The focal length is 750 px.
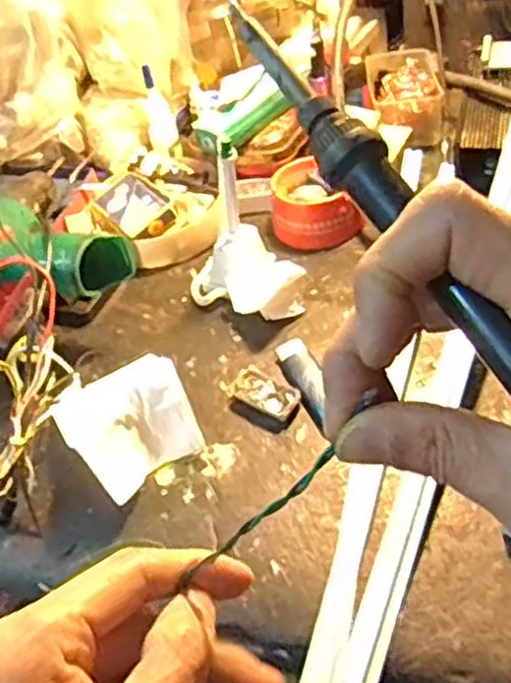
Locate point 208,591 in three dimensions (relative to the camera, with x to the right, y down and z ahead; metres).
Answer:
(-0.016, 0.091, 0.294)

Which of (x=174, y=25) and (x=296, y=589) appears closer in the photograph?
(x=296, y=589)

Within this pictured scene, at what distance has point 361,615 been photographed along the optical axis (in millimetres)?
438

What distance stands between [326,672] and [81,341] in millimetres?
332

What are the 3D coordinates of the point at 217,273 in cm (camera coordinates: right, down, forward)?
(-3.2, -6.0, 64.2)

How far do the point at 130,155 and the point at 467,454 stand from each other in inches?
23.98

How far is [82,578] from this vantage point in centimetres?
27.4

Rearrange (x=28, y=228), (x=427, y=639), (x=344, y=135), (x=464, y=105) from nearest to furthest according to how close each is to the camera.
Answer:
(x=344, y=135), (x=427, y=639), (x=28, y=228), (x=464, y=105)

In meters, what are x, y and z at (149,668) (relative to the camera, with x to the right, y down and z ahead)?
(-0.033, 0.103, 0.259)

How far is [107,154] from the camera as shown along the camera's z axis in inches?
29.43

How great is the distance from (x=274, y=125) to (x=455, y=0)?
25.3 cm

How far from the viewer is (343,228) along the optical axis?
665mm

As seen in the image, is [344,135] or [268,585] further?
[268,585]

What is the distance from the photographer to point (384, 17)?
0.81 metres

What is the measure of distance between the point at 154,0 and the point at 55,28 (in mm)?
118

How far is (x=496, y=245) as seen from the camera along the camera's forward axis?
178 mm

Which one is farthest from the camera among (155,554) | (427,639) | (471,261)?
(427,639)

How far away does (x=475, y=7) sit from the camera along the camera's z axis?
2.497ft

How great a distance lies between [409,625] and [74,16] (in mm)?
631

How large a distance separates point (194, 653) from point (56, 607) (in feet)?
0.16

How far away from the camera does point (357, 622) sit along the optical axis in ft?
1.43

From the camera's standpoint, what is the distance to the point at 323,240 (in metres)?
0.67

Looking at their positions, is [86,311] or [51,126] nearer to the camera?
[86,311]
